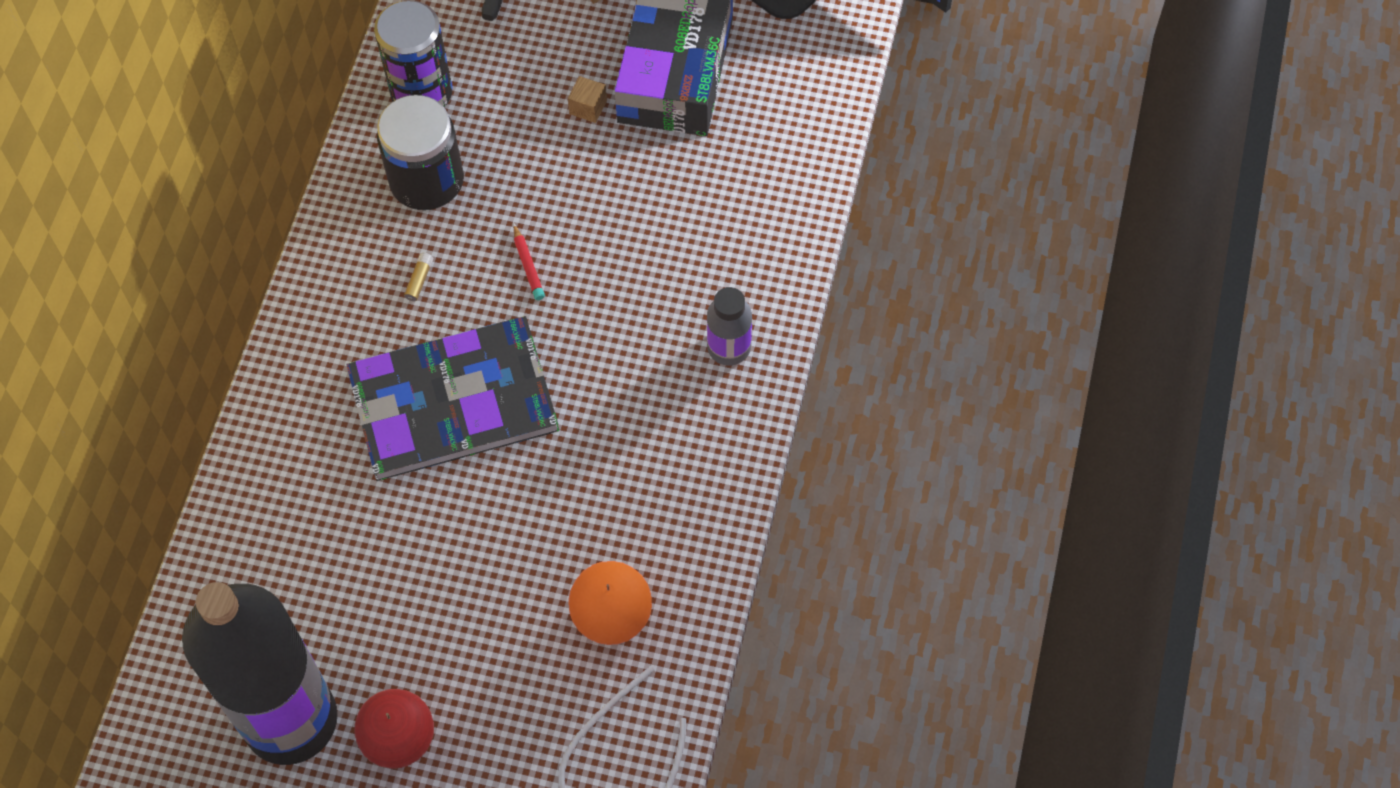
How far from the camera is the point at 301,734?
5.977 feet

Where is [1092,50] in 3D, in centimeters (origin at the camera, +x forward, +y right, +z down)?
(316.0, 59.9, -52.5)

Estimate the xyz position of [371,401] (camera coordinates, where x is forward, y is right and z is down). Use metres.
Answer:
(2.020, -0.321, 0.007)

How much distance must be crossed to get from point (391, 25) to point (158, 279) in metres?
0.367

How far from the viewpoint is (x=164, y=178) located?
212.4 cm

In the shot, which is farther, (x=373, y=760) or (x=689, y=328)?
(x=689, y=328)

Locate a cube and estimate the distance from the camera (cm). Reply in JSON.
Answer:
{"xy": [587, 99], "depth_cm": 215.5}

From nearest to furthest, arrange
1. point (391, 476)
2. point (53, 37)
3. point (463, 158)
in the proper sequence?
point (53, 37) → point (391, 476) → point (463, 158)

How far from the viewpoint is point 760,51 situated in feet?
7.272

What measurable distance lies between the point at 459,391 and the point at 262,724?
0.408 meters

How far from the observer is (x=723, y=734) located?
269.5cm

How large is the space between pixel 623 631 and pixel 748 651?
884mm

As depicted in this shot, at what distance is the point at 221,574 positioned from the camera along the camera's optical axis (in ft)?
6.431

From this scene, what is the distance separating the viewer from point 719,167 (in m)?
2.153

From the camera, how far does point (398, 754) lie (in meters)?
1.830

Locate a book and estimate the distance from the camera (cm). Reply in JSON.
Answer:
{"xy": [452, 398], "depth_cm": 202.1}

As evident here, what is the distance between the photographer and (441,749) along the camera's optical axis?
188.4cm

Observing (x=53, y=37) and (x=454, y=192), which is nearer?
(x=53, y=37)

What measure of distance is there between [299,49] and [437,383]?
0.610 metres
